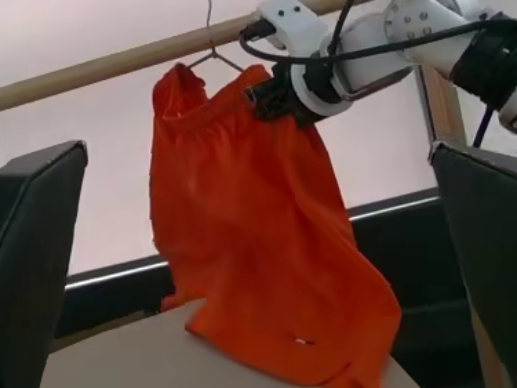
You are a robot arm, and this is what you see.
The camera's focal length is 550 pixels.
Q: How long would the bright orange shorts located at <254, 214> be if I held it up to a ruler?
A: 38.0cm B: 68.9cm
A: A
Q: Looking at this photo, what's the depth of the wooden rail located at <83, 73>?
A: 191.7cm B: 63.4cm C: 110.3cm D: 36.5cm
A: B
